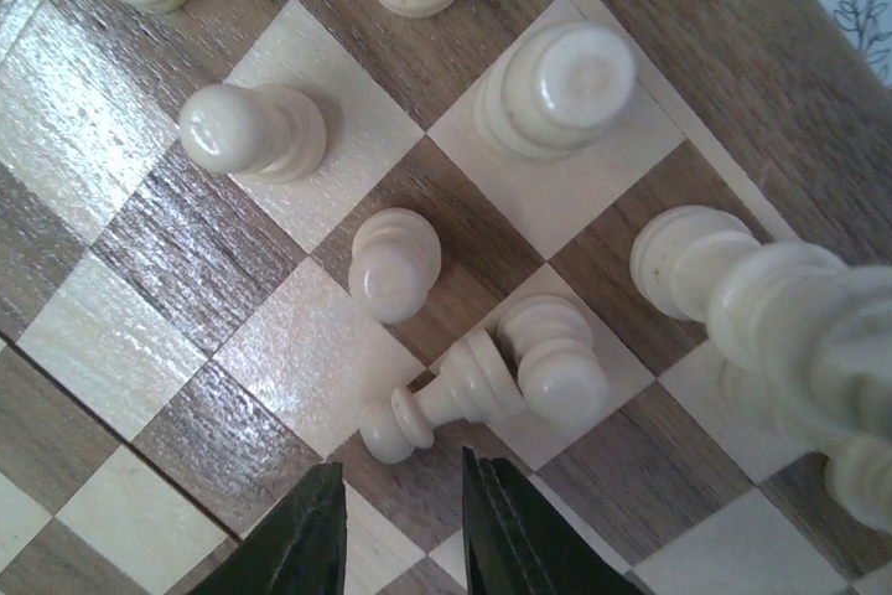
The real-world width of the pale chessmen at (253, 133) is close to 1.1 centimetres.
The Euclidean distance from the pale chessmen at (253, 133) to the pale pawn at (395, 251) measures 2.3 centimetres.
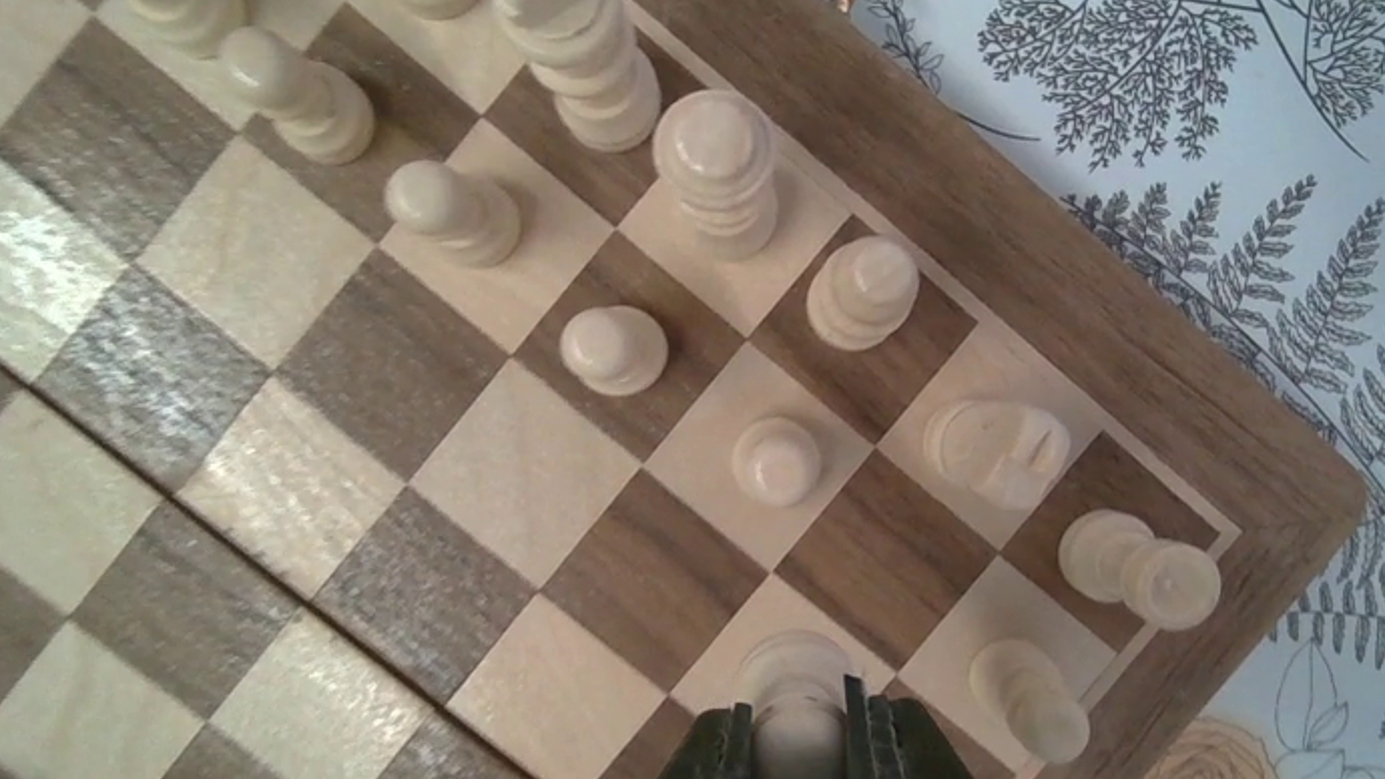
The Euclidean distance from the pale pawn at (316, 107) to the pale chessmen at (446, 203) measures 3.2 centimetres.
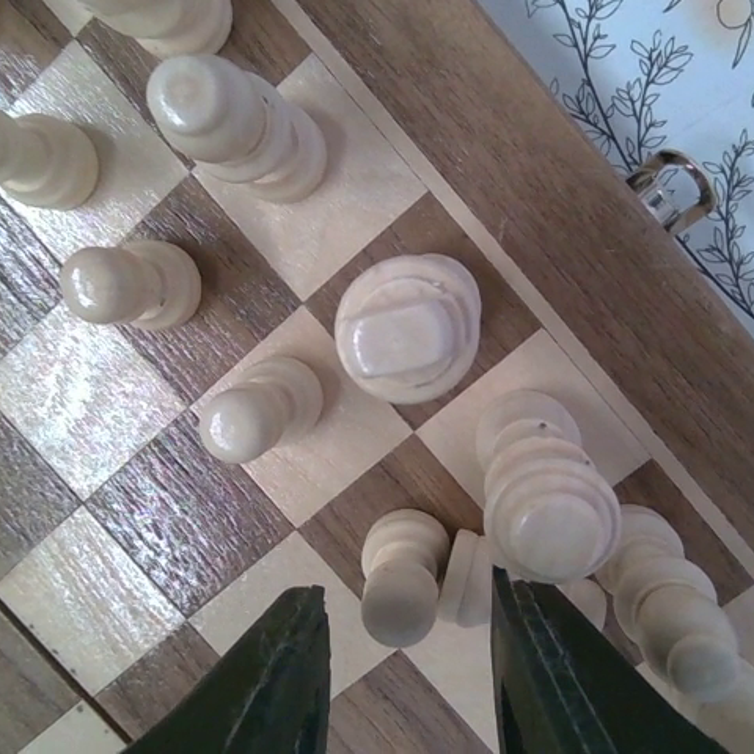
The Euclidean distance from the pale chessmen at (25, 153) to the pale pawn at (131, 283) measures 2.8 centimetres.
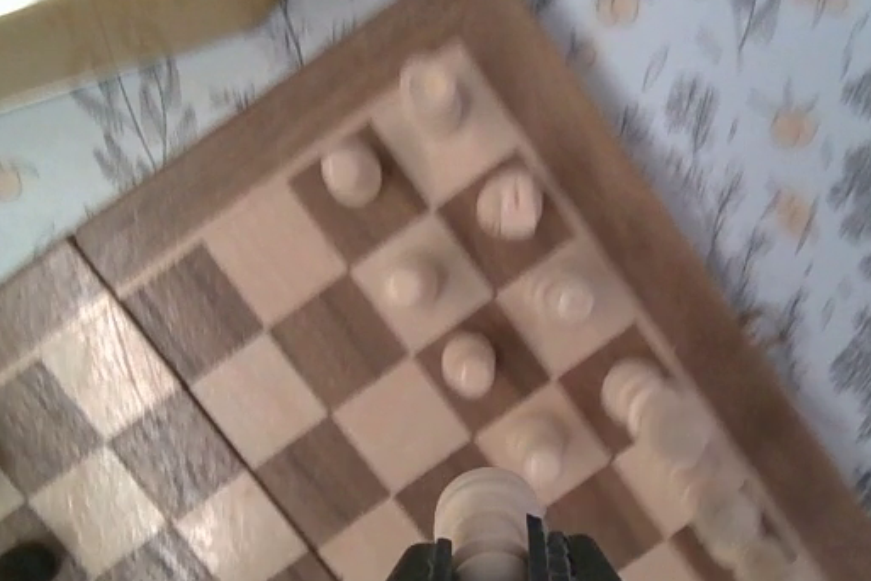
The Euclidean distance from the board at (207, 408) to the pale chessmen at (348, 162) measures 8.2 centimetres.
